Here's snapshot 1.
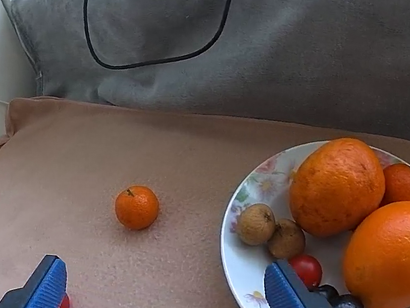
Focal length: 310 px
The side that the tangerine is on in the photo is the left.
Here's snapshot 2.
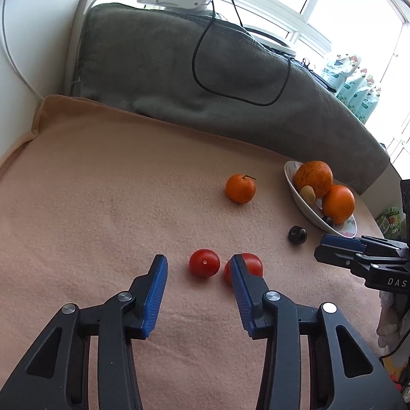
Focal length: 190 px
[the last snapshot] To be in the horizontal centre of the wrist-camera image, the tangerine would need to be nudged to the left.
